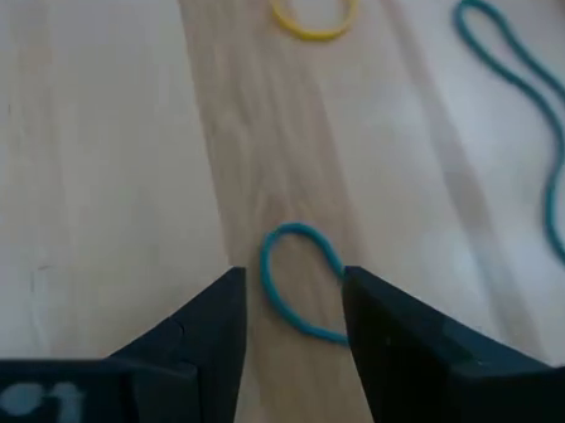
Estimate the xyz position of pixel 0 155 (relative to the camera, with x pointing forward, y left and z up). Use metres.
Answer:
(0.108, 0.077, 0.015)

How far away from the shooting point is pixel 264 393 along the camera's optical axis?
0.11 meters

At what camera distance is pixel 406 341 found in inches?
2.85

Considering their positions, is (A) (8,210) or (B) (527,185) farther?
(B) (527,185)

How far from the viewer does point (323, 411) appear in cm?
11.6

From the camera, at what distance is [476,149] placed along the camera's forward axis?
0.559 ft

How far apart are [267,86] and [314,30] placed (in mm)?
36

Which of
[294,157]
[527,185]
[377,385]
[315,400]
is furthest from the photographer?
[527,185]

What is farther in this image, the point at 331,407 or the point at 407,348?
the point at 331,407

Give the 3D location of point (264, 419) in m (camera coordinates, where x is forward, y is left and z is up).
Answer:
(0.110, 0.005, -0.057)

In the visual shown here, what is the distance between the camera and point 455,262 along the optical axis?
148 mm

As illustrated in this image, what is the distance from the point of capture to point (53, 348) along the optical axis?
9.8 centimetres

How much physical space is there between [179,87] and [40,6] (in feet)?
0.16

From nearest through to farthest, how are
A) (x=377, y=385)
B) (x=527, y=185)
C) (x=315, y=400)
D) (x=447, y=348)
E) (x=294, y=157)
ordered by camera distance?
(x=447, y=348), (x=377, y=385), (x=315, y=400), (x=294, y=157), (x=527, y=185)

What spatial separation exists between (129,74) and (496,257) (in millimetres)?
145

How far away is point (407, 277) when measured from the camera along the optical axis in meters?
0.14

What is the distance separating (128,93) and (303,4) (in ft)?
0.27

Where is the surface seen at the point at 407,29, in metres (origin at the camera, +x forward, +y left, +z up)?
(0.180, -0.054, 0.079)

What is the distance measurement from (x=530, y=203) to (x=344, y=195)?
0.09 metres

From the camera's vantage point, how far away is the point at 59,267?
0.342 ft

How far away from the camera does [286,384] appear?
115 millimetres

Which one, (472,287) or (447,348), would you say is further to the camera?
(472,287)
